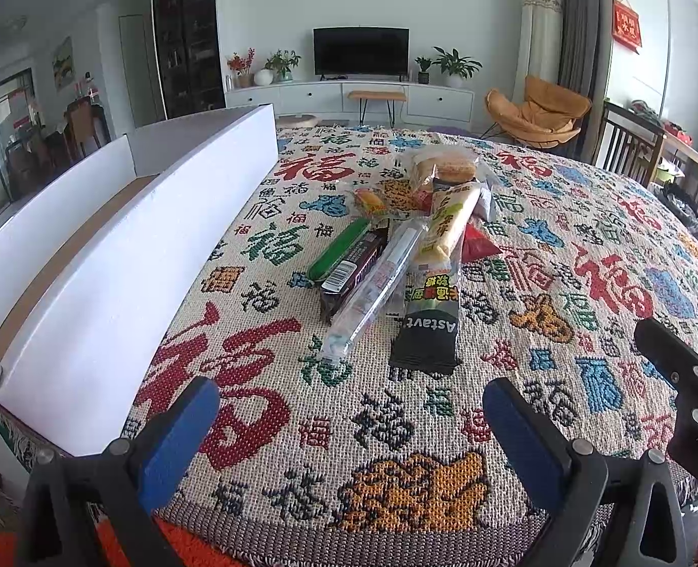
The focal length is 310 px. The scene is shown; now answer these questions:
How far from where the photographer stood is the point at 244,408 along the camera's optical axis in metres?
0.18

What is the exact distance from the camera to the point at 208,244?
284 millimetres

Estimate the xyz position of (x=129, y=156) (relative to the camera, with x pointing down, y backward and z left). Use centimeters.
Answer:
(-24.3, -44.7, 41.4)

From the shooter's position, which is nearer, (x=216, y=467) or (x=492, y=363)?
(x=216, y=467)

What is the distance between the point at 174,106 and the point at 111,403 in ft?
11.82

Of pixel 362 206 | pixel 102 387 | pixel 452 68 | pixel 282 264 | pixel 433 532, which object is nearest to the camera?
pixel 433 532

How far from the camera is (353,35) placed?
7.093 ft

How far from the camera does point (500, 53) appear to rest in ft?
6.68

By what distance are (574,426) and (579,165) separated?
690 mm

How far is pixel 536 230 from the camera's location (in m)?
0.33

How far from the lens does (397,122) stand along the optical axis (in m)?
2.54

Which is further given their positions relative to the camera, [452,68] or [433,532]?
[452,68]

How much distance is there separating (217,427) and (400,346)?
133 mm

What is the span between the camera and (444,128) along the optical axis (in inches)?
95.61

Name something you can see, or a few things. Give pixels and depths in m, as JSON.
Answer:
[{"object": "cloth", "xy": [573, 225], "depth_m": 0.339}, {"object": "dark bar", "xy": [353, 271], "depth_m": 0.239}]

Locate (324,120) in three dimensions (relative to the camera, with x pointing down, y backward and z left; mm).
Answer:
(-1486, -2565, 219)

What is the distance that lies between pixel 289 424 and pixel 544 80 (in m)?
3.01

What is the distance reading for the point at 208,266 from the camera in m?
0.28
